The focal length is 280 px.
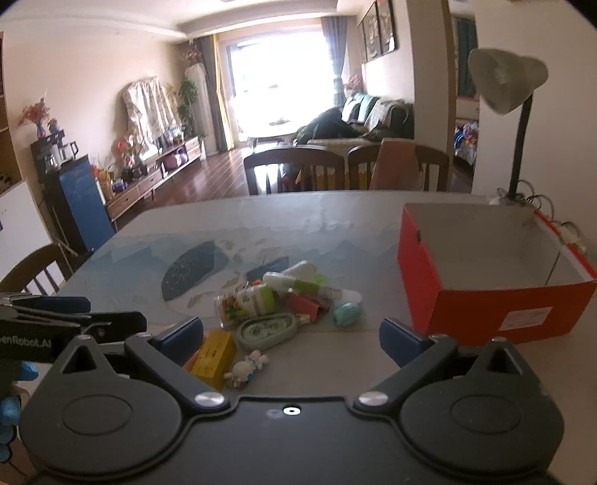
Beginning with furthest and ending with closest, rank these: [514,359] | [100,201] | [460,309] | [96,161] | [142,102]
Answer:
[142,102]
[96,161]
[100,201]
[460,309]
[514,359]

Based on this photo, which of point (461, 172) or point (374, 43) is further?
point (461, 172)

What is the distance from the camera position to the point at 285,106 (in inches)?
169.66

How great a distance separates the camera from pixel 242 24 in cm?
316.7

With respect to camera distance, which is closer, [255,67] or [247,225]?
[247,225]

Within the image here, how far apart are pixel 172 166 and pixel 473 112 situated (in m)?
5.097

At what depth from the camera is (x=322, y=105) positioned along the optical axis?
424.0cm

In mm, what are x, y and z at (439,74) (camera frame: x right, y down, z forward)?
(1097, -1361, 1557)

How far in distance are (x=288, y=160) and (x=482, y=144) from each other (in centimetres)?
87.1

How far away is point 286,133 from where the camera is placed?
323.6 cm

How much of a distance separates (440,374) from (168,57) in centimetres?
503.7

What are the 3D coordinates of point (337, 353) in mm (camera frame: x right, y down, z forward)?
(54, 121, 325)

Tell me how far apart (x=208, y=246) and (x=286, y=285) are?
0.879 feet

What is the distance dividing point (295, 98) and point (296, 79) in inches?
13.75

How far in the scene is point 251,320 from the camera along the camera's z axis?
0.364 m

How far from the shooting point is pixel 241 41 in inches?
145.11

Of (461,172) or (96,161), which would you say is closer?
(96,161)

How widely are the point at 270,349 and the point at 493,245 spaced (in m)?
0.423

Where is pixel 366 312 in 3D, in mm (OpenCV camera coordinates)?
(102, 80, 377)

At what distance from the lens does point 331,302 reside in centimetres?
40.1

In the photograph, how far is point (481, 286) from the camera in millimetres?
374

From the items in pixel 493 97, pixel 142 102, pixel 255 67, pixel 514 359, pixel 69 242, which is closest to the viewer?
pixel 514 359

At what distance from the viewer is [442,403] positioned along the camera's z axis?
0.051m
